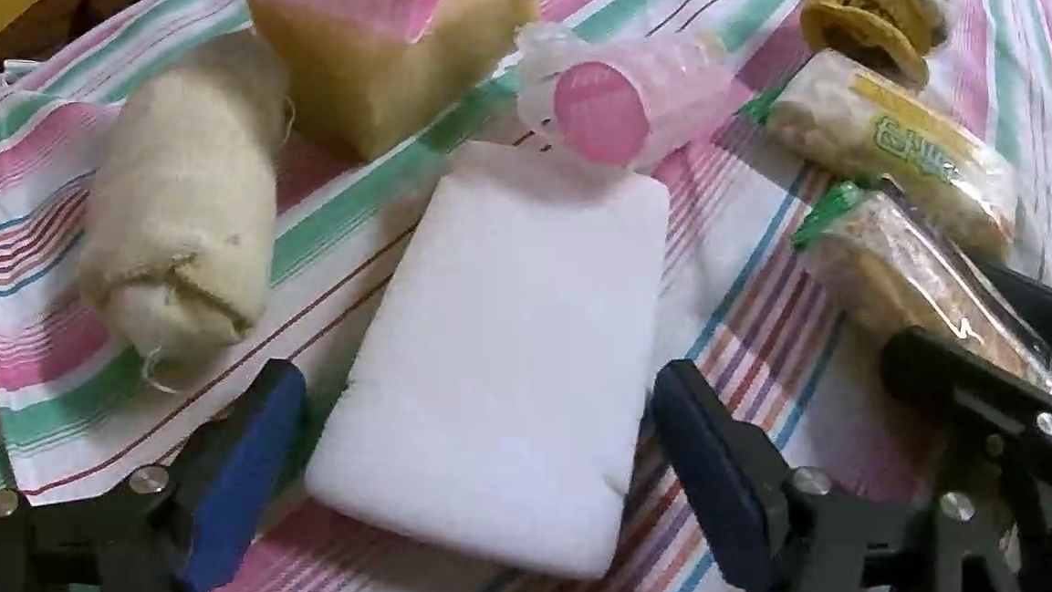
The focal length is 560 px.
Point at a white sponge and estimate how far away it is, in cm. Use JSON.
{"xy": [509, 361], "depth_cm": 10.6}
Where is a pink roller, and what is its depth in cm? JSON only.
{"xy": [623, 110], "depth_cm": 12.4}
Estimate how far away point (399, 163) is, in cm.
16.6
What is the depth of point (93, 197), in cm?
11.2
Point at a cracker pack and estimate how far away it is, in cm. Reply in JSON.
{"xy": [920, 288], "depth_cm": 10.1}
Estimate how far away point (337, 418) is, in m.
0.100
